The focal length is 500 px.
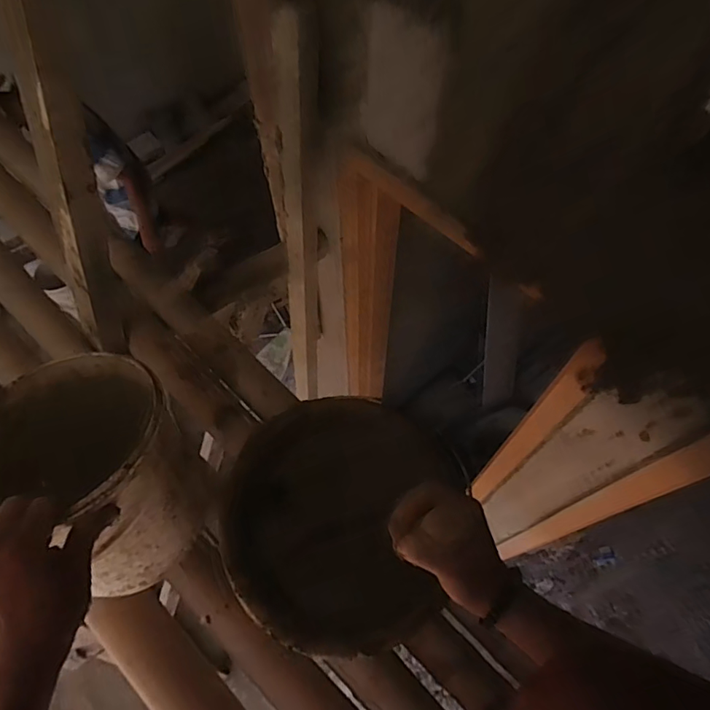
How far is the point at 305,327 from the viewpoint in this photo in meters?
1.058

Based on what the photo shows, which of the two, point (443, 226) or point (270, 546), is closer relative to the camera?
point (270, 546)

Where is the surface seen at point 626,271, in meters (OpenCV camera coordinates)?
(0.314, -0.097, 0.577)

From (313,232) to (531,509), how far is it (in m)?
0.725

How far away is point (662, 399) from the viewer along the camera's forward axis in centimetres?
59.9

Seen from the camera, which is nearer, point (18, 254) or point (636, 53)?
point (636, 53)

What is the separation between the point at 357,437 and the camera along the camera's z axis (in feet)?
1.893

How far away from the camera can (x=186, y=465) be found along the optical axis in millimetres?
549

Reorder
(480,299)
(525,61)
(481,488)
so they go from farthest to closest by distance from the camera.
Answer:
(480,299) → (481,488) → (525,61)

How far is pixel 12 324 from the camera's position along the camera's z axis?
81.0 cm

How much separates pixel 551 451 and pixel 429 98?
59.9 cm

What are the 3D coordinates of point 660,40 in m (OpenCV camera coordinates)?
(0.232, -0.239, 0.379)

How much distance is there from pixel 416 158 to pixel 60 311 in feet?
2.098

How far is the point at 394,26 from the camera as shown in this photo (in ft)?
1.867

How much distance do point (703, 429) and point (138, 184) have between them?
2.389 meters

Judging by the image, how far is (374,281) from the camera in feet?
3.434

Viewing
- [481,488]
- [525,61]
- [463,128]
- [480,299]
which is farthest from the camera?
[480,299]

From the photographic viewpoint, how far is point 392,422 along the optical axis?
1.923ft

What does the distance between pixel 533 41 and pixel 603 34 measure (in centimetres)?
7.0

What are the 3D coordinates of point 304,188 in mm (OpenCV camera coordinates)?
(-81, -267, 800)

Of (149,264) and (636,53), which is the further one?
(149,264)

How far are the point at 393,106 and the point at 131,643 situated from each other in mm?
708

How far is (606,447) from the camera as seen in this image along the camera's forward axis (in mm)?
735
